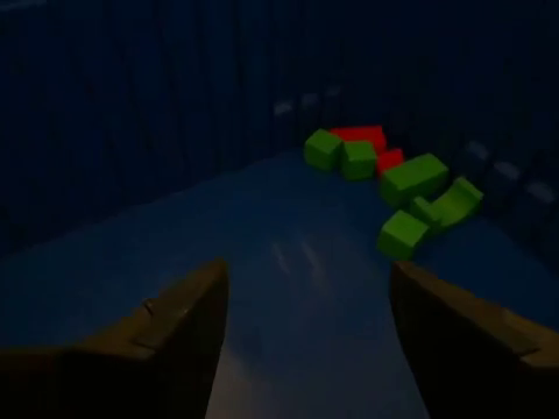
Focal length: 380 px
- Is the green block at (x=323, y=144) too wide to be grasped by fingers that can open only to 16mm? Yes or no?
- Yes.
- Do you think the greenish rectangular block at (x=359, y=155) is too wide for the gripper fingers if they open to 20mm? Yes or no?
- Yes.
- Left or right: in which direction does the red block at (x=390, y=158) need to move to be horizontally centred, with the camera kept still?
- Left.
